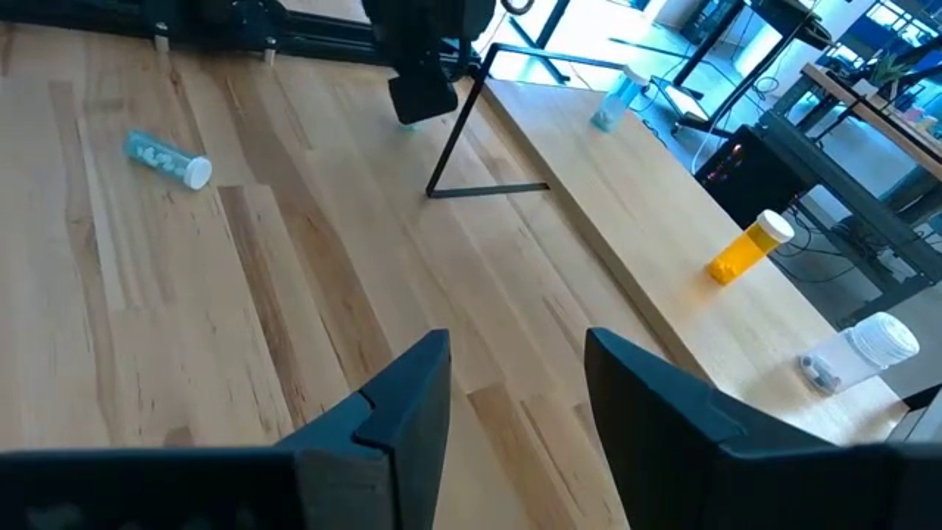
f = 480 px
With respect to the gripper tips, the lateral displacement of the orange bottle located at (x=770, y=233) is 19.6 cm to the right.
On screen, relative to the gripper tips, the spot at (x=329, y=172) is higher.
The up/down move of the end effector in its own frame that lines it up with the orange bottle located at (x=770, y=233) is 4.1 cm down.
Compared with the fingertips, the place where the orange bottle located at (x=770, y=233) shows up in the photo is higher.
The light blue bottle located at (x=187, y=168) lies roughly 39.1 cm from the fingertips.
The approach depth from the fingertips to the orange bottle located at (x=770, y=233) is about 23.1 cm.
